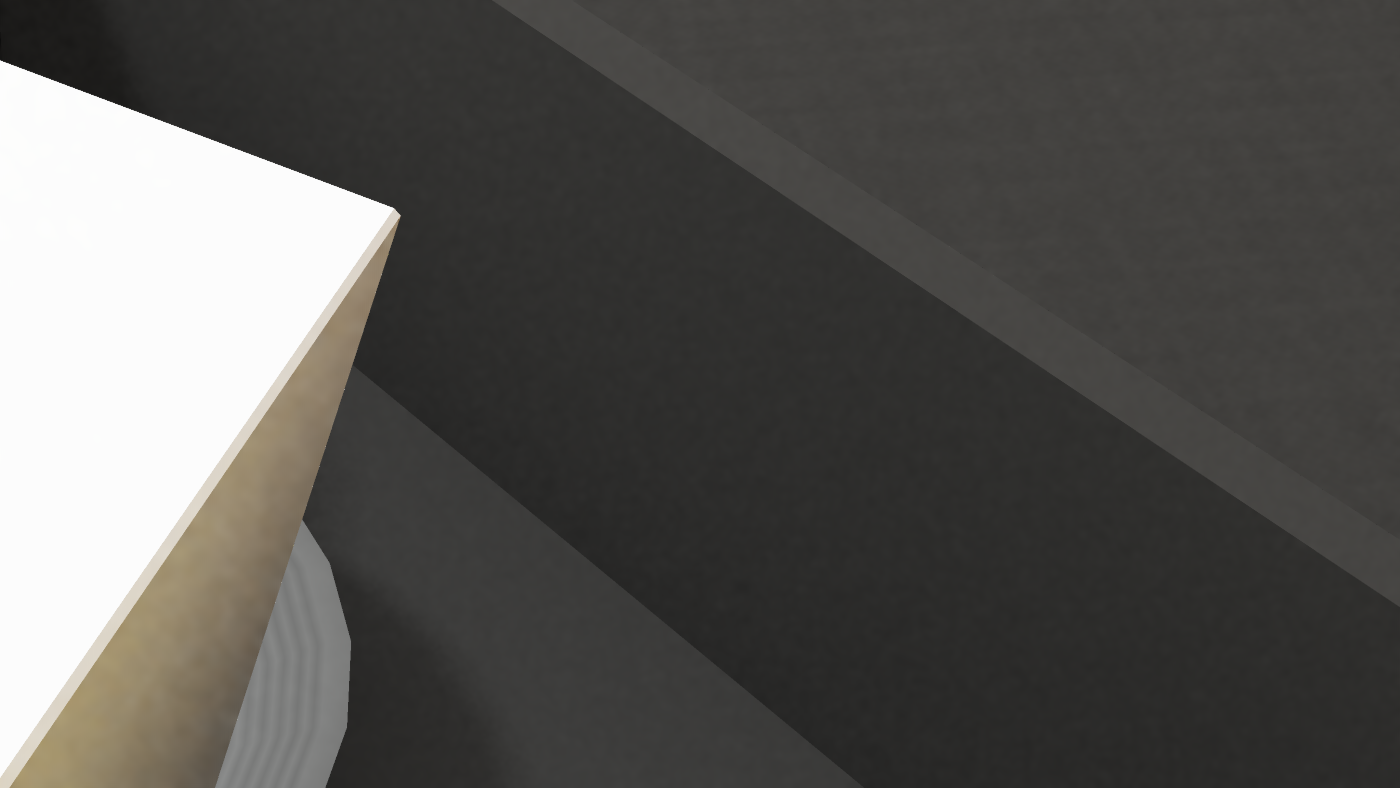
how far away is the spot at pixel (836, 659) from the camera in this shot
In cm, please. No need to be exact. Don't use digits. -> Fifty centimetres.
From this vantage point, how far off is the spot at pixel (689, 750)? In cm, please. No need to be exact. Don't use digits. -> Fifty centimetres.
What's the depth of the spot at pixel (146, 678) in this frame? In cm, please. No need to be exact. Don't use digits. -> Thirty-five centimetres.
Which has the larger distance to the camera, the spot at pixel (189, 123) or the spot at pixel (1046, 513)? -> The spot at pixel (189, 123).
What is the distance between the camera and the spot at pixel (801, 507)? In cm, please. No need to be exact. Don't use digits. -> Forty-nine centimetres.
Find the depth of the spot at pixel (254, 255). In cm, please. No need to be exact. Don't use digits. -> Thirty-nine centimetres.
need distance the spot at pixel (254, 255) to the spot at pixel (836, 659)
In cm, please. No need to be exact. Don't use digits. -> Thirteen centimetres.
